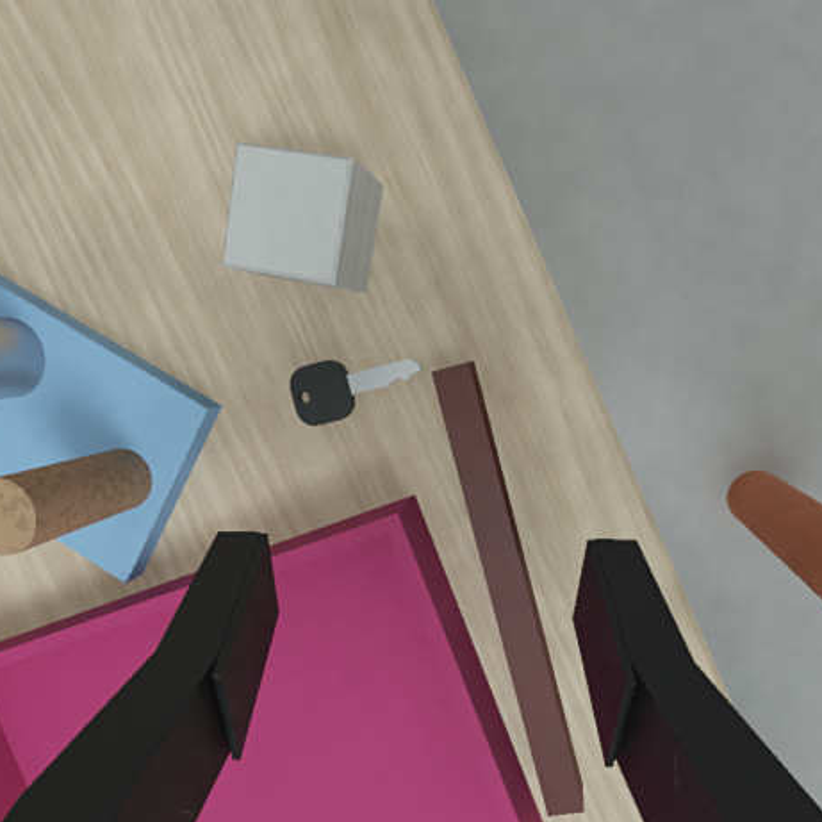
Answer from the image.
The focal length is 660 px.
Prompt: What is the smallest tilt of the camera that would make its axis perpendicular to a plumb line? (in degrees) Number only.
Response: 77

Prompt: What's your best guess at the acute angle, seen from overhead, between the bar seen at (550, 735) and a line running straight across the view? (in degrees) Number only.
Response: 75

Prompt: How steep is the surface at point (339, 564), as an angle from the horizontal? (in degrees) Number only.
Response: 0

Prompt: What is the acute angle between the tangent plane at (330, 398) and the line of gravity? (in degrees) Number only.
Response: 90

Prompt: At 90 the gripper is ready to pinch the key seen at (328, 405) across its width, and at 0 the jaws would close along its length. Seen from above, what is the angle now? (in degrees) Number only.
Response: 16

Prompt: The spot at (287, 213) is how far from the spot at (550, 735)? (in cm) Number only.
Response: 19

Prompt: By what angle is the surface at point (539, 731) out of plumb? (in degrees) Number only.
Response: 90

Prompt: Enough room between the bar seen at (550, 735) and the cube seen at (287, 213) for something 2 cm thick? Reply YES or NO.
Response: YES

